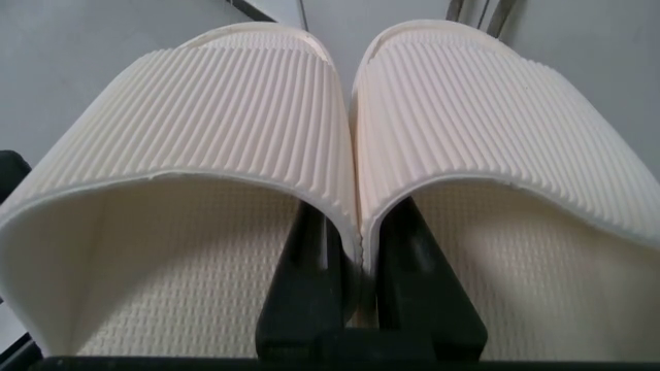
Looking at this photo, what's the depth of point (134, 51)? 1270 mm
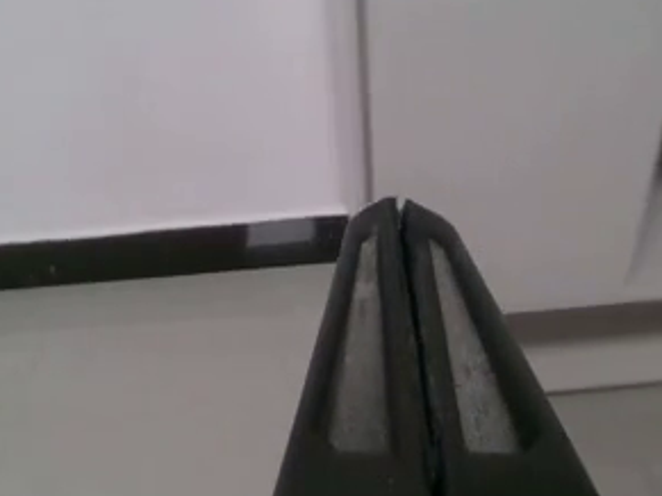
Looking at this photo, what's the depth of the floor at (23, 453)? 731 mm
